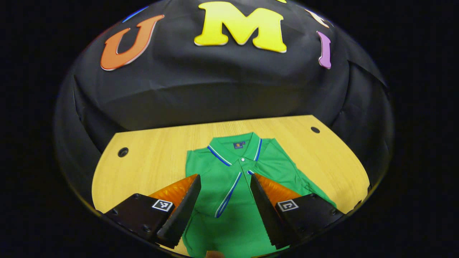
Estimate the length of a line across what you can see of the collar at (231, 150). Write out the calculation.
Real span ≈ 15.3 cm
Edge pixels: (212, 153), (260, 146)
Span in the image = √((260 − 212)² + (153 − 146)²) = 49 px
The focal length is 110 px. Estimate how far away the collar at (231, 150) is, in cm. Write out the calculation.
Distance from the camera = focal length × real span / span in the image = 110 × 15.3 / 49 = 34.3 cm
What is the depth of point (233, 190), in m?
0.236
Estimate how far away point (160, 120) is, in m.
0.395
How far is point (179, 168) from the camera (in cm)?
27.8
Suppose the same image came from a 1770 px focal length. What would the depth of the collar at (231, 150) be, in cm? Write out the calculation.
Distance from the camera = focal length × real span / span in the image = 1770 × 15.3 / 49 = 552.7 cm
